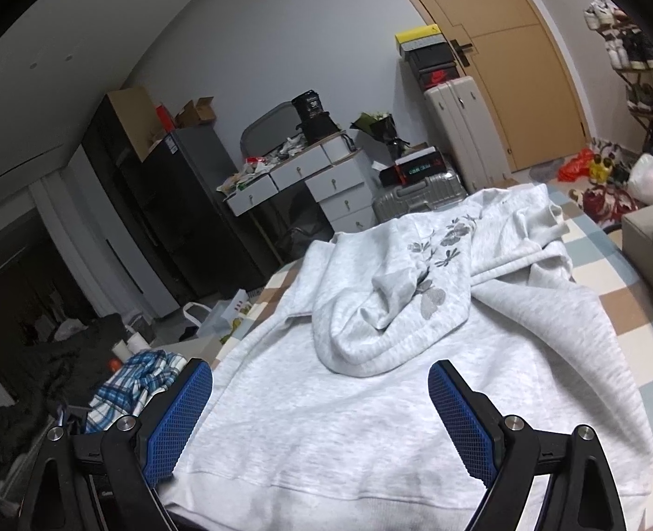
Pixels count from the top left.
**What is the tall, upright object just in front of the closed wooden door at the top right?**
a light-coloured suitcase

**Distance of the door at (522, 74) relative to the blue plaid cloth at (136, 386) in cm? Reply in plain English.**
The real-world distance between the blue plaid cloth at (136, 386) and the door at (522, 74) is approximately 236 centimeters.

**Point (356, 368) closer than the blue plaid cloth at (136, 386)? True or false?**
true

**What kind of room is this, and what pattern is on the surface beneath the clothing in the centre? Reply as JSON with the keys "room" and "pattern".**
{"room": "bedroom", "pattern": "checked"}

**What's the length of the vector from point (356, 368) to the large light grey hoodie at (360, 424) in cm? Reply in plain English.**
The distance from point (356, 368) to the large light grey hoodie at (360, 424) is 9 centimeters.

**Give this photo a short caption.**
Robot gripper facing a hoodie on a bed

